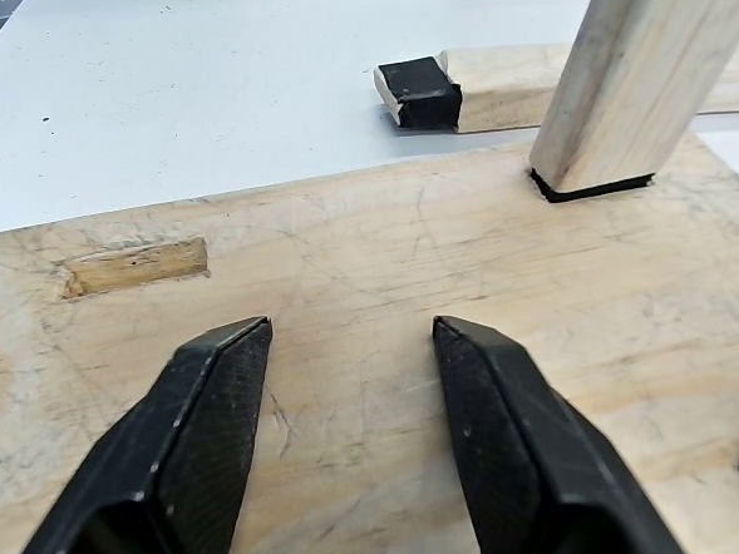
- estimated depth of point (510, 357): 7.0cm
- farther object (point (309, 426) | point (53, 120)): point (53, 120)
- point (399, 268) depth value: 11.7cm
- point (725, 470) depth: 8.5cm
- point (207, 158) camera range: 16.4cm
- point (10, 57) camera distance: 21.2cm
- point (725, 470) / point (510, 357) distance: 6.4cm
